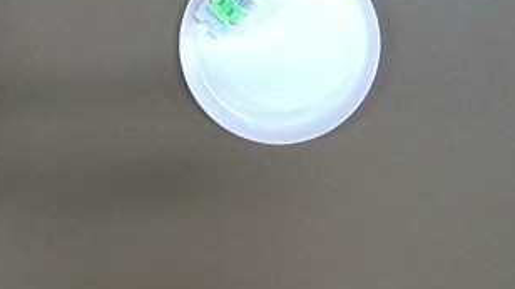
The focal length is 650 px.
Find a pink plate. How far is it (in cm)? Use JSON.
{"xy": [306, 77], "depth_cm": 61.2}
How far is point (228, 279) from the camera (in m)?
0.65
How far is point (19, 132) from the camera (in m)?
0.64
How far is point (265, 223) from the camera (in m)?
0.64
